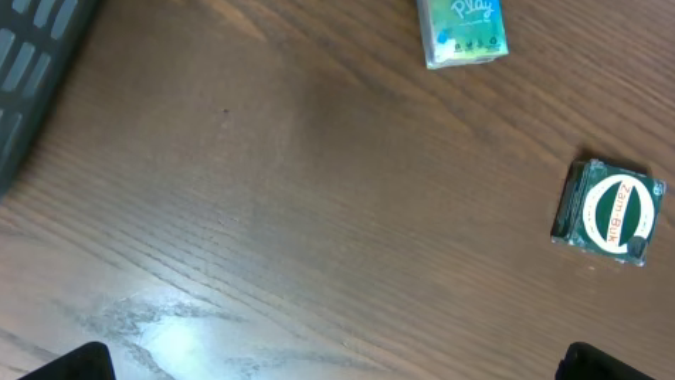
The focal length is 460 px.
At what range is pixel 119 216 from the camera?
30.7 centimetres

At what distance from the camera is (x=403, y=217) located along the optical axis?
331 mm

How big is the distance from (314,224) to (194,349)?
0.391 feet

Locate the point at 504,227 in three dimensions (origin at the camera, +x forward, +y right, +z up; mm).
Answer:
(341, 123, -28)

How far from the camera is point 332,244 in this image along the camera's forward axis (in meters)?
0.325

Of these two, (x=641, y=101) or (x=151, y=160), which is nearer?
(x=151, y=160)

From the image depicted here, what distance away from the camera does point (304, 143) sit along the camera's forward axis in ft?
1.059

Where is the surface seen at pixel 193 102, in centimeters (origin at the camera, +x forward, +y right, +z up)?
(31.4, -9.8, 5.9)

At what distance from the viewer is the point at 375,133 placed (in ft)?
1.080

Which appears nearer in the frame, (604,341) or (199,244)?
(199,244)

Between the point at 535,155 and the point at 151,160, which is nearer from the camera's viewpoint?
the point at 151,160

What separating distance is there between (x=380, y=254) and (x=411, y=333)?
0.063 m

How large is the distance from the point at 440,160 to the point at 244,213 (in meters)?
0.144

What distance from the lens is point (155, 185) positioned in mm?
310

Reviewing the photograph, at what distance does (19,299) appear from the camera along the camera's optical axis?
29.9cm

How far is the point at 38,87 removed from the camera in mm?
261

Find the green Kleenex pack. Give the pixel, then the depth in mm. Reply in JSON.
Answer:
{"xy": [460, 9], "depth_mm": 305}

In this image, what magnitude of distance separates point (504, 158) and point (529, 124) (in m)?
0.032
